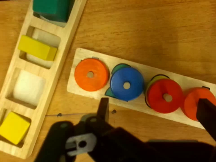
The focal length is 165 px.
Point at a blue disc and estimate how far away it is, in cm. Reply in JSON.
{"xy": [127, 83], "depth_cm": 17.2}
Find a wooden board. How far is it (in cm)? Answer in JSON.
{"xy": [189, 82], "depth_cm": 19.2}
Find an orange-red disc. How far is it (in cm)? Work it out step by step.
Pixel: (190, 102)
Edge pixels: (183, 112), (210, 91)
Apparent size = √((210 − 183)² + (112 − 91)²) = 34 px
Physical size ≈ 3.6 cm
Distance from the camera = focal length × physical size ÷ apparent size = 165 × 3.6 ÷ 34 = 17.5 cm
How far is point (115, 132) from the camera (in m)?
0.09
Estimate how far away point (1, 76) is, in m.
0.21
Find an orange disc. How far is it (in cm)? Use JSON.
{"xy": [91, 74], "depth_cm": 17.9}
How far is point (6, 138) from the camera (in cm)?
19.9
